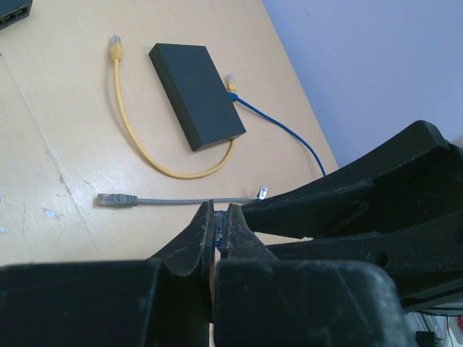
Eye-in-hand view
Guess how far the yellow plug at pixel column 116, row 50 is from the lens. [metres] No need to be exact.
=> 0.36 m or so.
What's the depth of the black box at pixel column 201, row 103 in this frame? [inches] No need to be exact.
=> About 16 in from the camera.
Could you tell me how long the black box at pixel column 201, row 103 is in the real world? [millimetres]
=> Roughly 158 mm.
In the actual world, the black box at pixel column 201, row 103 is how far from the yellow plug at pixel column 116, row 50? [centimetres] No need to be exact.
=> About 13 cm, straight-line.
